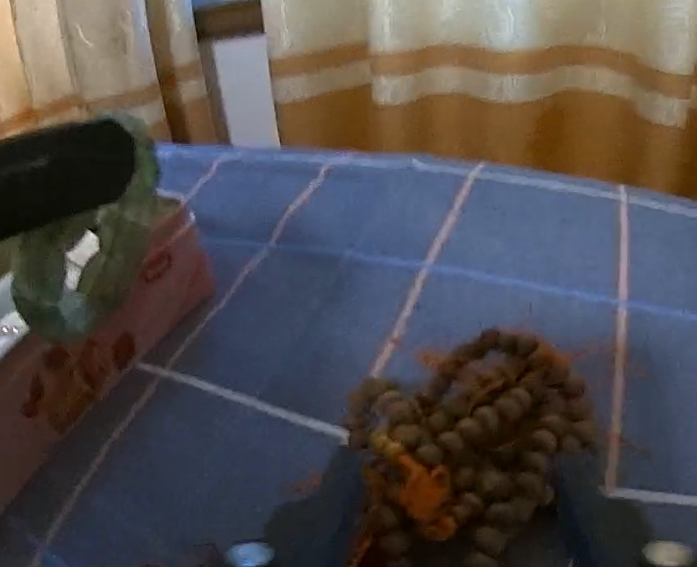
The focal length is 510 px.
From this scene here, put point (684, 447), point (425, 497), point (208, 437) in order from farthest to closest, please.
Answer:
point (208, 437) > point (684, 447) > point (425, 497)

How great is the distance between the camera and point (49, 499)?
0.161 m

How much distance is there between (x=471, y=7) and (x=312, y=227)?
41.3 cm

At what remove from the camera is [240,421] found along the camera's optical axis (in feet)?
0.590

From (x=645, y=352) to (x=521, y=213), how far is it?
0.109m

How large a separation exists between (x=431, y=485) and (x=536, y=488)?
0.029 m

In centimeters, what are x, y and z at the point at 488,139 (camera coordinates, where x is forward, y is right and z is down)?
(60.2, 17.1, -18.4)

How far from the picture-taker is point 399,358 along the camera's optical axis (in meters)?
0.192

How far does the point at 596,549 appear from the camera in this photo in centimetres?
6.7

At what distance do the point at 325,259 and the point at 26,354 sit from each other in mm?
147

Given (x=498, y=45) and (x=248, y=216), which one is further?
(x=498, y=45)

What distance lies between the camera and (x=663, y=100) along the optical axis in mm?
472

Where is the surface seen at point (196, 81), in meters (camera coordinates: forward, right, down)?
(0.789, -0.271, -0.343)

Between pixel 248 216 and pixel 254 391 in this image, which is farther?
pixel 248 216

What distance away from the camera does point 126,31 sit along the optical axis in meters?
0.657

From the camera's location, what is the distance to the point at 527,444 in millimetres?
126

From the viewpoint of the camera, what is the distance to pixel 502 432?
12.8 cm

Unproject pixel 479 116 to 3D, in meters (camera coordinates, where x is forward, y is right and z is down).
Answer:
(0.592, 0.156, -0.211)

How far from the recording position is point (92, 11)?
0.644 meters

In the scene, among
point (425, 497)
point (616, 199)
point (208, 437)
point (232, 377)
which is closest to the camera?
point (425, 497)

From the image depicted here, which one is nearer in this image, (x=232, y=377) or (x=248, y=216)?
(x=232, y=377)

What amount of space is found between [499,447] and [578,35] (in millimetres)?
599

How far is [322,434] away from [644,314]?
0.141 meters
